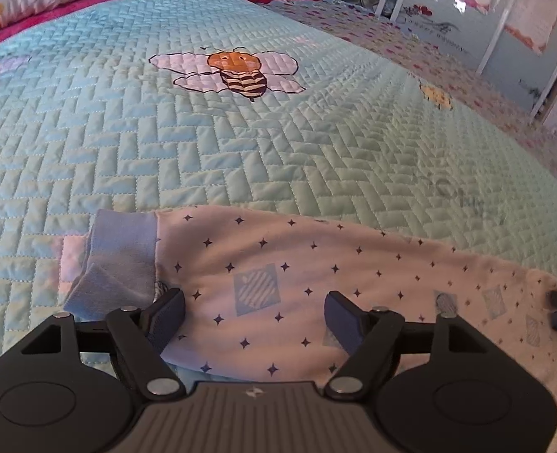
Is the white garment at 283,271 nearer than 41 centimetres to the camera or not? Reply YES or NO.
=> YES.
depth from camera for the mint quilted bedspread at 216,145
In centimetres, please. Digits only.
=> 22.5
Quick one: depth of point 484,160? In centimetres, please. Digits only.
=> 36.9
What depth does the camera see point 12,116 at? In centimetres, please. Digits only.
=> 19.1
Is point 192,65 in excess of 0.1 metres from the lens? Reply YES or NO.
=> YES.
